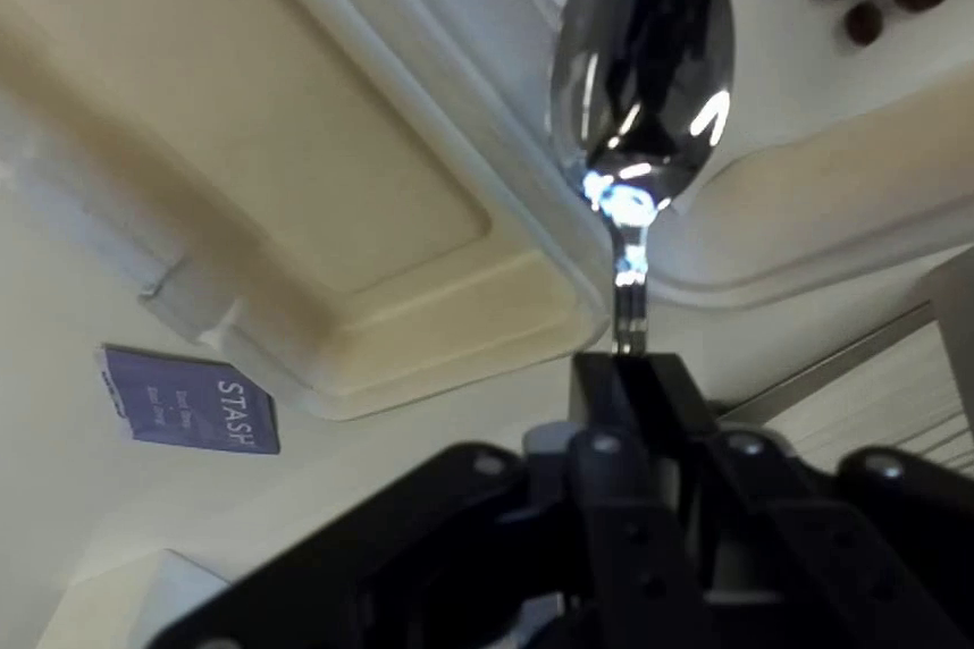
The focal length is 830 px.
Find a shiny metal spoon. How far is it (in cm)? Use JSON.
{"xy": [645, 40], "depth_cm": 15.3}
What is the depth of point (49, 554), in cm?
55.3
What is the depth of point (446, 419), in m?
0.369
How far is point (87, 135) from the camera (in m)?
0.288
